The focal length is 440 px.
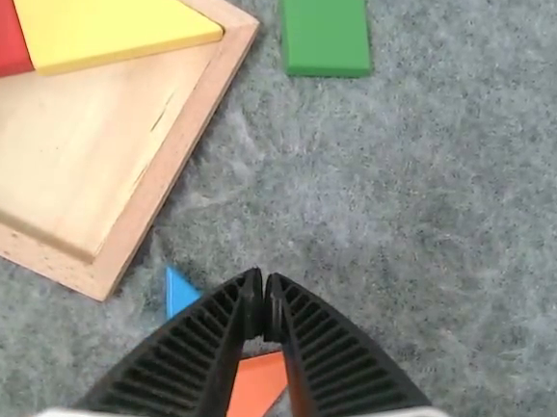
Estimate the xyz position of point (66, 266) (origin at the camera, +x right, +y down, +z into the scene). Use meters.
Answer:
(-0.073, 0.020, 0.152)

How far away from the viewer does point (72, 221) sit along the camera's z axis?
0.158 metres

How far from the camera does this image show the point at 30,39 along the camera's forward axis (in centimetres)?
15.7

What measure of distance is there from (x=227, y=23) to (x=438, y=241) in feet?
0.410

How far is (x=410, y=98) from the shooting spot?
0.194 m

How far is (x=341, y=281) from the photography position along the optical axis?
178 mm

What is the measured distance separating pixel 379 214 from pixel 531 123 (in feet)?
0.292

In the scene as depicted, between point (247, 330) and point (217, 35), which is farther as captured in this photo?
point (217, 35)

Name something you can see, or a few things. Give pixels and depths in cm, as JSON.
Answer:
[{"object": "green square", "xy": [325, 30], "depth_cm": 18.0}]

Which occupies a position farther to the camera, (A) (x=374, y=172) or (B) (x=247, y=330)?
(A) (x=374, y=172)

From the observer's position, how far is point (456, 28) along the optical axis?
203 mm

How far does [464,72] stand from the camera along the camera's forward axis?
201mm

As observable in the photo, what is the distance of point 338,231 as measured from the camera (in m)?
0.180

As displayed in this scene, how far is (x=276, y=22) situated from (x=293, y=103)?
1.41 inches

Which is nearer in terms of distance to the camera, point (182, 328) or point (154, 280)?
point (182, 328)

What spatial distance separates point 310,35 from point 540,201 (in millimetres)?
128

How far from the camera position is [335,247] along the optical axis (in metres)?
0.179

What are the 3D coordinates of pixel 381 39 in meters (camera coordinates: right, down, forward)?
(0.045, -0.075, 0.195)
